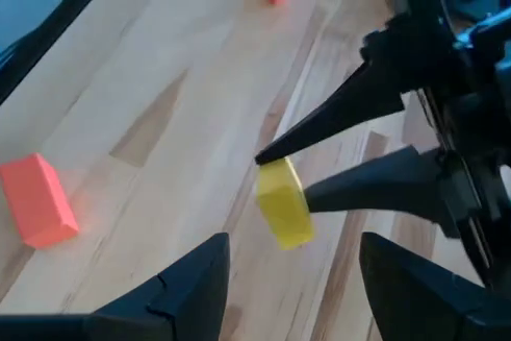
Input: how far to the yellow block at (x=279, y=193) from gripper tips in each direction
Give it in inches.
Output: left: 0.2, then up: 0.1, then forward: 1.6
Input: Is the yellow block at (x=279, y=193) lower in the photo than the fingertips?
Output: no
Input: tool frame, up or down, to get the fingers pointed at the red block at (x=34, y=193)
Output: down
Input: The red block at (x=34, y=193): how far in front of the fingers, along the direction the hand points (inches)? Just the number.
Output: 4.9
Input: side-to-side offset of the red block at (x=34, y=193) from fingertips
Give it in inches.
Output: left: 6.9
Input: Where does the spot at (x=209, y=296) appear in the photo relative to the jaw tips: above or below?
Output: below
